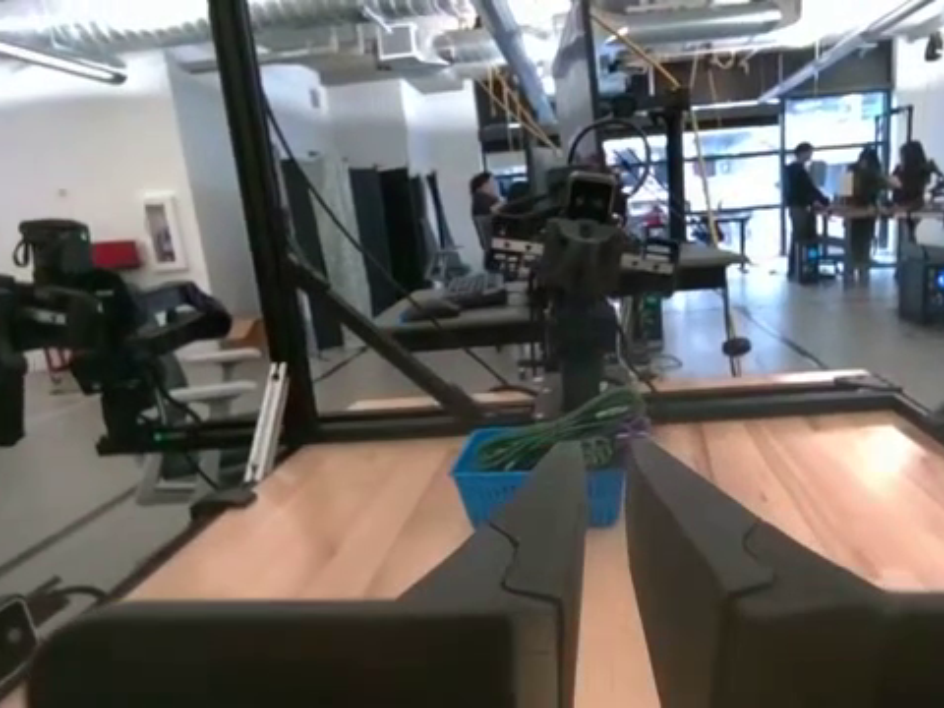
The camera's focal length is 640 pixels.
Query: Identify whether the blue basket at 484,488 is left or right of the gripper in the image.
Result: Left.
Query: how far do I still have to push forward to be even with the blue basket at 484,488
Result: 358 millimetres.
Query: How much up or down, in end-effector terms, separates the jaws' aim from the blue basket at 484,488?
Result: 230 millimetres down.
